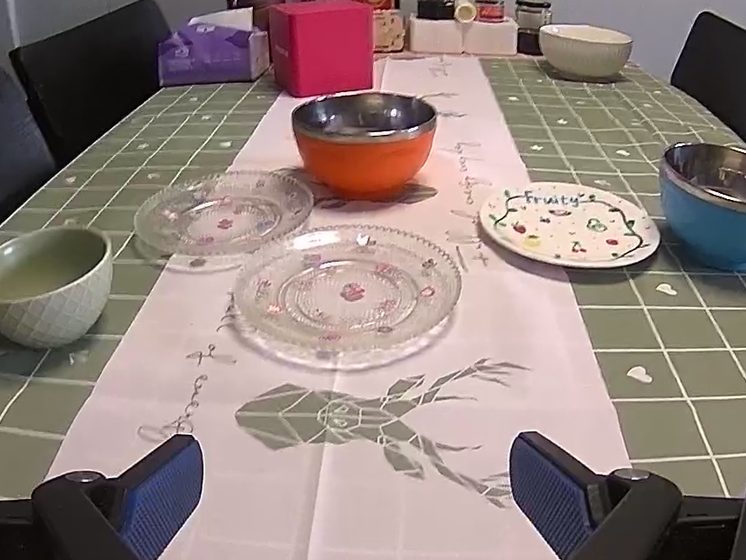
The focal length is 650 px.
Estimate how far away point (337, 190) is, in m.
0.558
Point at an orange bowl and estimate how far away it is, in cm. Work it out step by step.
Pixel: (363, 143)
Opposite edges: (299, 154), (434, 137)
Apparent size = √((434 - 299)² + (154 - 137)²) = 136 px
Real size ≈ 11.5 cm
Distance from the camera = focal length × real size / apparent size = 650 × 11.5 / 136 = 55.0 cm
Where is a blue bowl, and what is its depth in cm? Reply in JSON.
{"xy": [731, 203], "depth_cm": 40.6}
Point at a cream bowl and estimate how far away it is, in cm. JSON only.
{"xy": [585, 51], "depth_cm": 87.7}
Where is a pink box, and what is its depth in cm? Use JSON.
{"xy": [323, 58], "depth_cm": 83.2}
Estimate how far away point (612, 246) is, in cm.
47.8
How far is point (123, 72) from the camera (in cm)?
89.0
